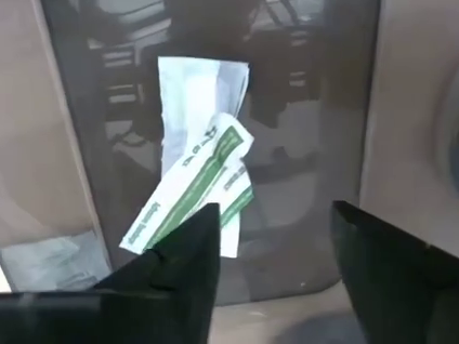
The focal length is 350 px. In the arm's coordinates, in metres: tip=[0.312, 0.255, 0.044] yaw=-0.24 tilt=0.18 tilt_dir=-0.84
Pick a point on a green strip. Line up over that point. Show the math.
Green strip: at (230, 142)
Where the gripper would land: (249, 152)
Offset right in the image ≈ -0.011 m
Offset up in the image ≈ 0.014 m
Image right, in the arm's axes = (cos(yaw), sin(yaw)) = (cos(-0.24), sin(-0.24)) = (0.971, -0.238)
Image up, in the arm's axes = (-sin(yaw), cos(yaw)) = (0.238, 0.971)
Move = offset right × image right + offset up × image up = -0.011 × (0.971, -0.238) + 0.014 × (0.238, 0.971) = (-0.007, 0.016) m
Goal = tip + move = (0.312, 0.255) + (-0.007, 0.016) = (0.305, 0.271) m
Distance to move = √((-0.007)² + 0.016²) = 0.017 m
Lined up before the move (within 0.02 m)? 0.017 < 0.02, so yes
